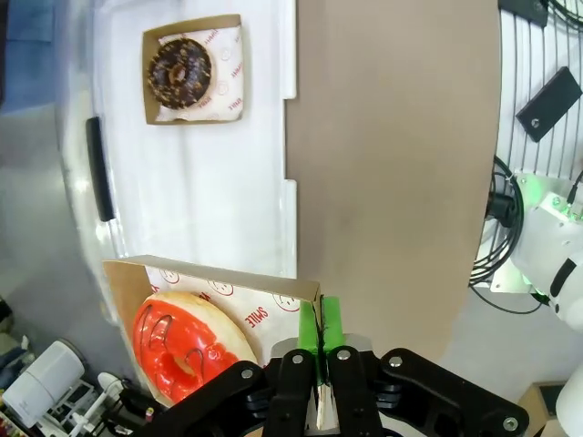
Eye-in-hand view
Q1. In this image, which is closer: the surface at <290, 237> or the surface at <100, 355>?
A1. The surface at <290, 237>.

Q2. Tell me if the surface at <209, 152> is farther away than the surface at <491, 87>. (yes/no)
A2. Yes.

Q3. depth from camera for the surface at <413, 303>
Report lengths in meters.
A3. Around 0.456 metres.

